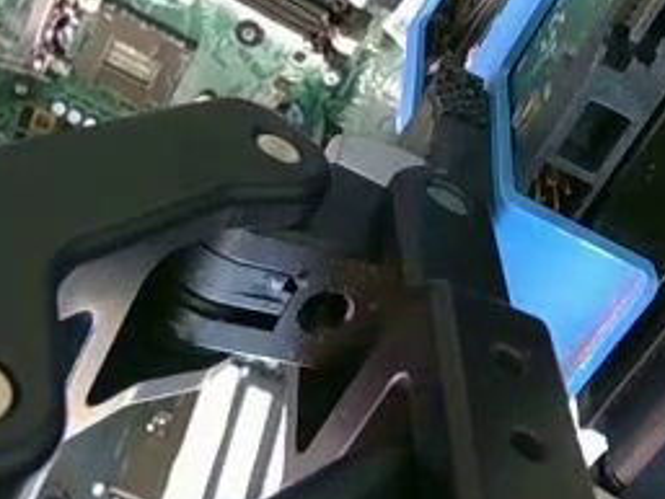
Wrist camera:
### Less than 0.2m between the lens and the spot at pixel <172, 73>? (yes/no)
no

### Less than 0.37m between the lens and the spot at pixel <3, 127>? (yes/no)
no

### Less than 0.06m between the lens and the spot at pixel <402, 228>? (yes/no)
no

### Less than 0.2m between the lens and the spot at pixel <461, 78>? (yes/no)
yes

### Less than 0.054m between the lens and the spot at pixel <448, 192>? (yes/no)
no

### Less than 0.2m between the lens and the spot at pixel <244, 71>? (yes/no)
no

